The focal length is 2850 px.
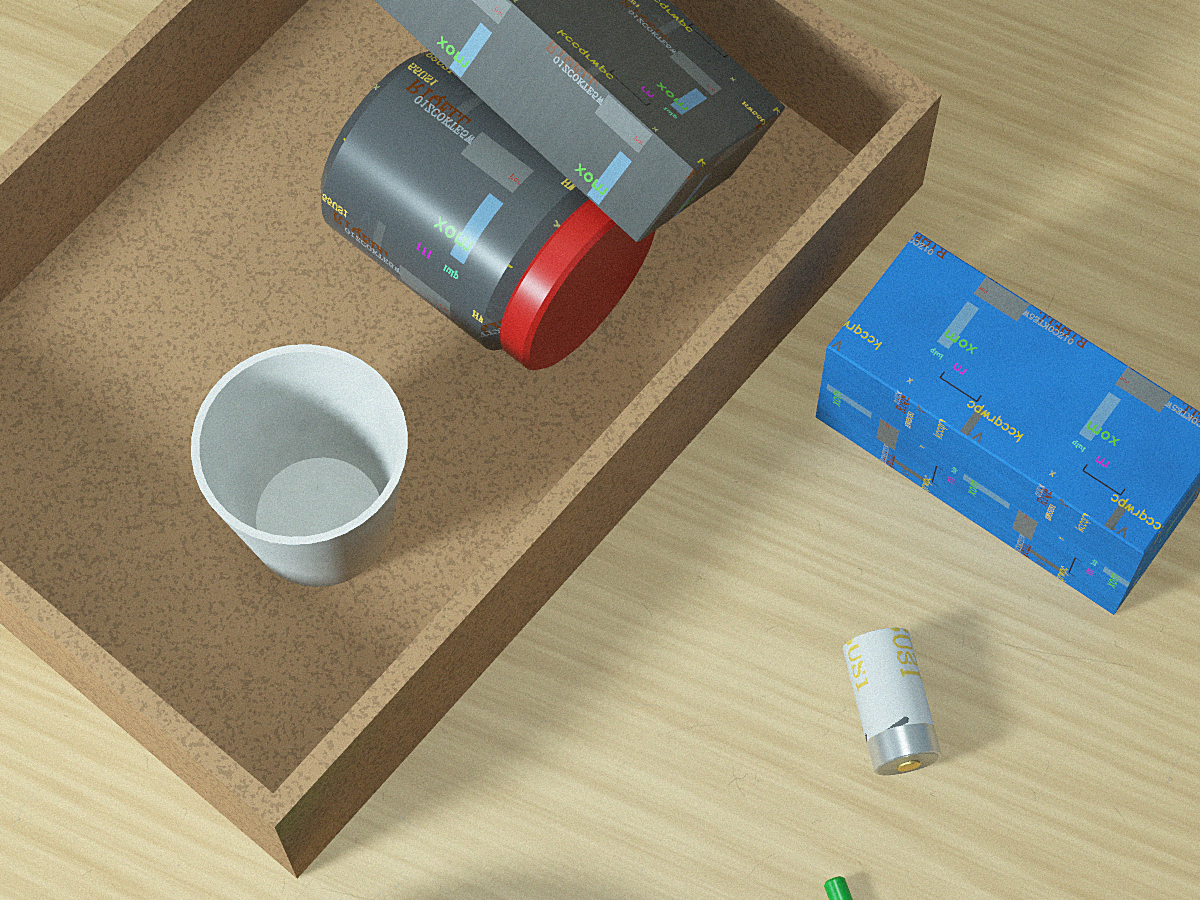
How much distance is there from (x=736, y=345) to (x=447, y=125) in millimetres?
138

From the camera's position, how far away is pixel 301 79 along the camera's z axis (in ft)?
3.900

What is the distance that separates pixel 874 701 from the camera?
106.3 cm

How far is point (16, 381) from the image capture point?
1.137 metres

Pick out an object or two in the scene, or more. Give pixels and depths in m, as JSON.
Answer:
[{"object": "battery", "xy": [891, 701], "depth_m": 1.060}, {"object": "box", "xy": [1013, 421], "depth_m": 1.056}]

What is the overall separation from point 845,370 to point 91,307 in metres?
0.308

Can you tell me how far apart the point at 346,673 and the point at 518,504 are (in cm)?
9.5

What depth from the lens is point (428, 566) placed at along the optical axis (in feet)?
3.630

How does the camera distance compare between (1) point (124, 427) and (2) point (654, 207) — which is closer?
(2) point (654, 207)

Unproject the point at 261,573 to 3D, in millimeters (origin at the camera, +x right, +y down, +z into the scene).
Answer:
(-131, 48, 1106)

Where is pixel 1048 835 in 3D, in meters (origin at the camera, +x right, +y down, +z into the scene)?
(0.168, 0.144, 1.067)

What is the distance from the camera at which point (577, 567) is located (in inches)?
43.64

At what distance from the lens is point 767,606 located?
110.2cm

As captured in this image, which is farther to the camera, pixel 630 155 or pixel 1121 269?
pixel 1121 269

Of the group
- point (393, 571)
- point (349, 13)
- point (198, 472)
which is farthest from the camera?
point (349, 13)

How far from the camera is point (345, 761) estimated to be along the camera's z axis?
1.014 m

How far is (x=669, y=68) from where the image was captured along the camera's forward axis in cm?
108.3

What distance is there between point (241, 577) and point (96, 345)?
11.7cm
